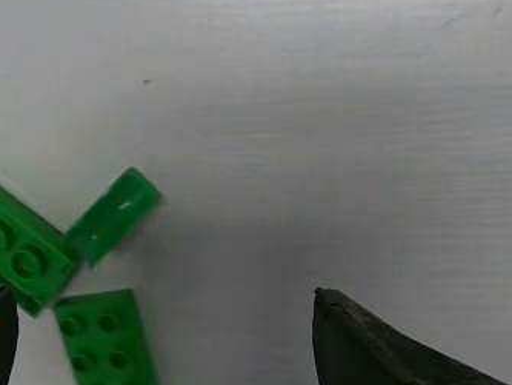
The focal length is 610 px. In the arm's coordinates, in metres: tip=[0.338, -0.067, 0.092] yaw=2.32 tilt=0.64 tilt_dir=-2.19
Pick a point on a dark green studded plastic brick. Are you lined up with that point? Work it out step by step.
Dark green studded plastic brick: at (100, 328)
Going straight down, the gripper lands at: (201, 225)
Gap right in the image ≈ -0.038 m
Gap up in the image ≈ -0.041 m
Image right, in the arm's axes = (cos(yaw), sin(yaw)) = (cos(2.32), sin(2.32)) = (-0.681, 0.732)
Image up, in the arm's axes = (-sin(yaw), cos(yaw)) = (-0.732, -0.681)
Move = gap right * image right + gap up * image up = -0.038 * (-0.681, 0.732) + (-0.041) * (-0.732, -0.681) = (0.056, 0.000) m
Target = tip + move = (0.338, -0.067) + (0.056, 0.000) = (0.394, -0.067) m
Distance to move = sqrt(0.056^2 + 0.000^2) = 0.056 m
Lined up (within 0.02 m)? 0.056 >= 0.02, so no
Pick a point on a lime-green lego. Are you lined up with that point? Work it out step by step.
Lime-green lego: at (131, 196)
Going straight down, the gripper lands at: (201, 225)
Gap right in the image ≈ -0.024 m
Gap up in the image ≈ 0.013 m
Image right, in the arm's axes = (cos(yaw), sin(yaw)) = (cos(2.32), sin(2.32)) = (-0.681, 0.732)
Image up, in the arm's axes = (-sin(yaw), cos(yaw)) = (-0.732, -0.681)
Move = gap right * image right + gap up * image up = -0.024 * (-0.681, 0.732) + 0.013 * (-0.732, -0.681) = (0.007, -0.026) m
Target = tip + move = (0.338, -0.067) + (0.007, -0.026) = (0.345, -0.093) m
Distance to move = sqrt(0.007^2 + (-0.026)^2) = 0.027 m
Lined up (within 0.02 m)? 0.027 >= 0.02, so no
